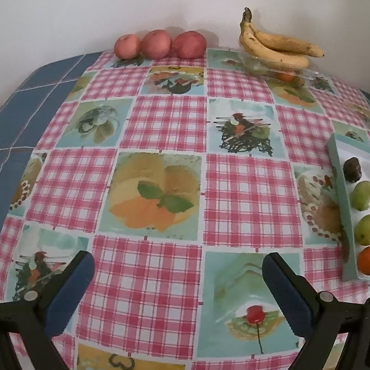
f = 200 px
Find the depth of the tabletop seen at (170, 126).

0.297 metres

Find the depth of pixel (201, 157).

0.267 metres

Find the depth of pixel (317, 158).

0.271 metres

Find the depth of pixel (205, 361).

0.141 metres

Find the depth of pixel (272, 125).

0.301 metres

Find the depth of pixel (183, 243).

0.209 metres

